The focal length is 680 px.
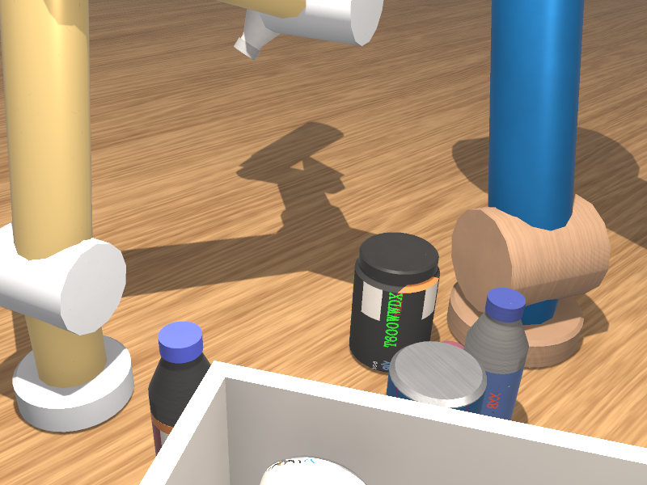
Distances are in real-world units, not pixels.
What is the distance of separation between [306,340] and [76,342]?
238 mm

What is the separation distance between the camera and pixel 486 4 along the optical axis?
2262 mm

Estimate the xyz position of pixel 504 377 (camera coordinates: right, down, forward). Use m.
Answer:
(0.147, 0.110, 0.557)

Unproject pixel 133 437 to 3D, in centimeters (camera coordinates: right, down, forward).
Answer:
(-16.5, 16.9, 59.2)

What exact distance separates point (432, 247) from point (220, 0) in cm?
29.3

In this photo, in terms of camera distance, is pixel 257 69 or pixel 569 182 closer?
pixel 569 182

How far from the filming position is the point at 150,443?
587 millimetres

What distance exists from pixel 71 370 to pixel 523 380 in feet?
1.390

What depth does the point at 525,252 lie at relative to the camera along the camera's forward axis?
636mm

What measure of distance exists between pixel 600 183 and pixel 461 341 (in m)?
0.511

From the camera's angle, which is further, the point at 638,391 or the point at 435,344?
the point at 638,391

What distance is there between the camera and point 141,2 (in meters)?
2.079

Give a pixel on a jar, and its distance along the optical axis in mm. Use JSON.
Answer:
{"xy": [392, 297], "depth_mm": 624}

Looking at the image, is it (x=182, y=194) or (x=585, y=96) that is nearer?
(x=182, y=194)

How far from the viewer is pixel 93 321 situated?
0.562 meters

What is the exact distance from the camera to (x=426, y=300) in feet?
2.089

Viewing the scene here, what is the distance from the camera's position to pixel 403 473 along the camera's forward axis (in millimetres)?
417

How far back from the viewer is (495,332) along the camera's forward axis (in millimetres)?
547
